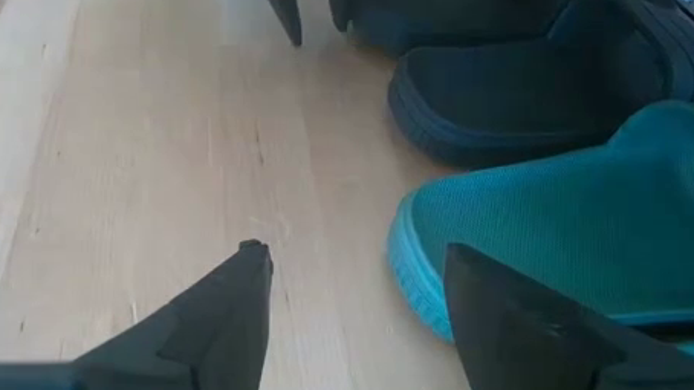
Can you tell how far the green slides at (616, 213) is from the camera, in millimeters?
237 mm
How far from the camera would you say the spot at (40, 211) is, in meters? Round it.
0.22 m
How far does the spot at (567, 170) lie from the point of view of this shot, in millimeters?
245 mm
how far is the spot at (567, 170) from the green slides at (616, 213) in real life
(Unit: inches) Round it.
1 in
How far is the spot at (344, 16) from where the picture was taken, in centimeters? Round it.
32 cm
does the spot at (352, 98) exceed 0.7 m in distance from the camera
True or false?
False
